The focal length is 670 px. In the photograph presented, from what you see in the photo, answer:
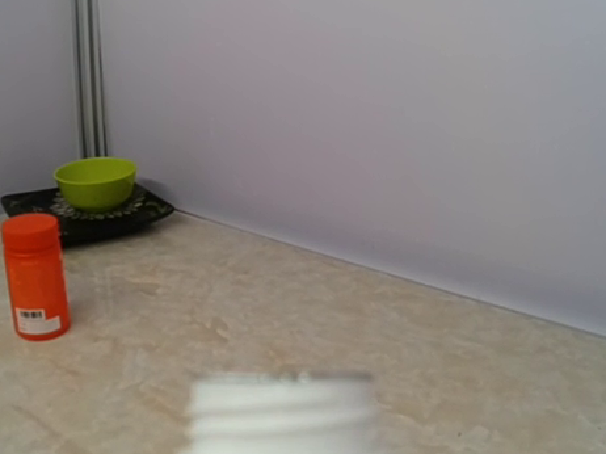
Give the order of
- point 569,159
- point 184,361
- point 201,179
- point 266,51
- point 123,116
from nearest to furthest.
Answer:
point 184,361, point 569,159, point 266,51, point 201,179, point 123,116

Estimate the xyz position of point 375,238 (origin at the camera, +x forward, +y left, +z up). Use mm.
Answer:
(787, -86, -13)

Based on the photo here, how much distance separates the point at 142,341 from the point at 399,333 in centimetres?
23.7

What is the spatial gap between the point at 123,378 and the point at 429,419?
9.78 inches

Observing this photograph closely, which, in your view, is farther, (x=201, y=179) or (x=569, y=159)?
(x=201, y=179)

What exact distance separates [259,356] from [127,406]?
0.127 metres

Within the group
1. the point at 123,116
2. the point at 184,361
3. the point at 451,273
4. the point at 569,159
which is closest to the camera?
the point at 184,361

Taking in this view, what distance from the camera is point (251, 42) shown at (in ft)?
2.685

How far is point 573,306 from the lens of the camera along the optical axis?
26.11 inches

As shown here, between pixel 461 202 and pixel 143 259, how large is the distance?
36.5 centimetres

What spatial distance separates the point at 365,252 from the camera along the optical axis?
80.3cm

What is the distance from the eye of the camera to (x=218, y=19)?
32.98 inches

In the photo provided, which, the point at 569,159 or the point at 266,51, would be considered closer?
the point at 569,159

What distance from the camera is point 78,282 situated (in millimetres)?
700

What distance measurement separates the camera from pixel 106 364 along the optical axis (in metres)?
0.555

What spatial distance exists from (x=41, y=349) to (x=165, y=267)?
0.667 feet

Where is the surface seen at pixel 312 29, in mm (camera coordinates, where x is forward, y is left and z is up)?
(761, -12, 230)

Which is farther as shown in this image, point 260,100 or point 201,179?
point 201,179

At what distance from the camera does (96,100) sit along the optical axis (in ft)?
3.346

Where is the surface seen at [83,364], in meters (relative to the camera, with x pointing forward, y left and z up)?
(0.554, 0.188, -0.119)

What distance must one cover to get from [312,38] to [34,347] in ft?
1.500

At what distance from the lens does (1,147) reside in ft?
3.022

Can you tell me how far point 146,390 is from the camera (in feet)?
1.714
